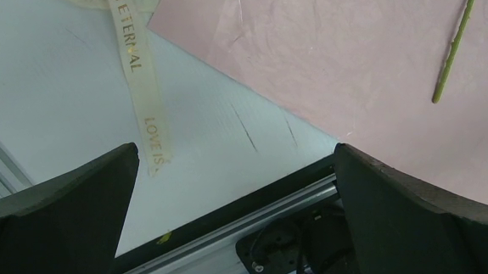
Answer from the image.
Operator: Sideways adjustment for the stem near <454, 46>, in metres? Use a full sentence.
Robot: For the fingers to line up with the stem near <454, 46>, the hand should shift 0.215 metres right.
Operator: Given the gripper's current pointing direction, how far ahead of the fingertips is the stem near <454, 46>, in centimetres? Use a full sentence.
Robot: Looking down the gripper's axis, the fingertips are behind the stem near <454, 46> by 17.7 centimetres.
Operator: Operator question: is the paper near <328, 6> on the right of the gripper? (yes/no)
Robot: yes
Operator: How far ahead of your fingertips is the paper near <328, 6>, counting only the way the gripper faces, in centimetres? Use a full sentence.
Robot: The gripper's remaining advance to be level with the paper near <328, 6> is 18.2 centimetres.
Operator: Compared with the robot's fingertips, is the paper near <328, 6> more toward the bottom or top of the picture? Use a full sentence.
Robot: The paper near <328, 6> is nearer the top of the picture than the robot's fingertips.
